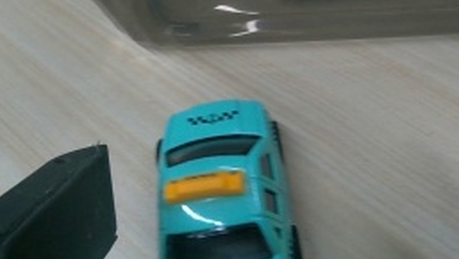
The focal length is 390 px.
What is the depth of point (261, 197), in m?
0.101
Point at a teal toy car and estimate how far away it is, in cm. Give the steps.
Pixel: (225, 213)
Endpoints: (160, 219), (289, 203)
Span in pixels = sqrt((289 - 160)^2 + (219 - 203)^2) = 130 px
True span: about 3.6 cm
Distance = focal length * true span / span in pixels = 390 * 3.6 / 130 = 10.8 cm
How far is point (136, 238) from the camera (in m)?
0.132
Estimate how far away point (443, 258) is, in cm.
11.7
